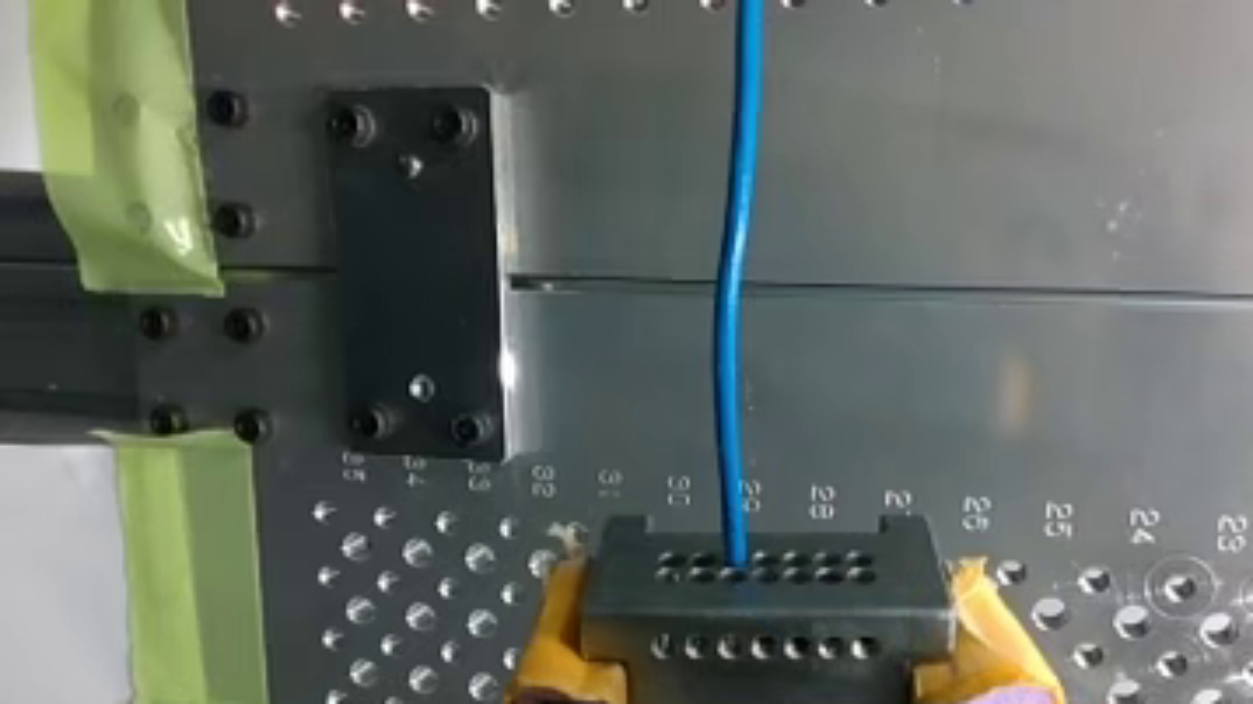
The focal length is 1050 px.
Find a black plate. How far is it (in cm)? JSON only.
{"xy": [411, 264], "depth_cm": 28.9}
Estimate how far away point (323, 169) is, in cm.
29.4
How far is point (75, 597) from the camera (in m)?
0.347
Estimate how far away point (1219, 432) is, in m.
0.252
